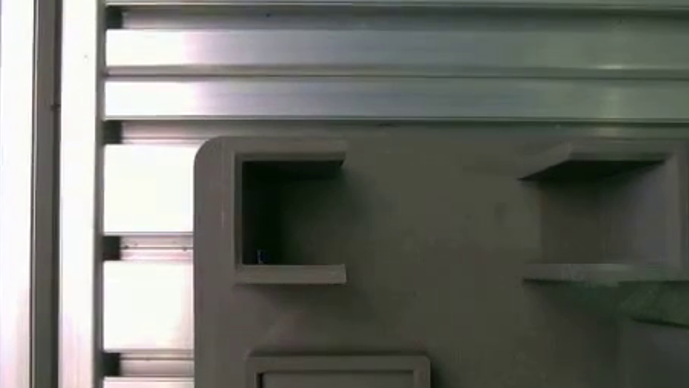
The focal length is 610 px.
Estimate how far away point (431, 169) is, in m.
0.202
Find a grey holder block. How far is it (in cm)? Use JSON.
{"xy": [611, 197], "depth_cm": 19.2}
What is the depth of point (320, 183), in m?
0.202
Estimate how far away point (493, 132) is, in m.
0.209
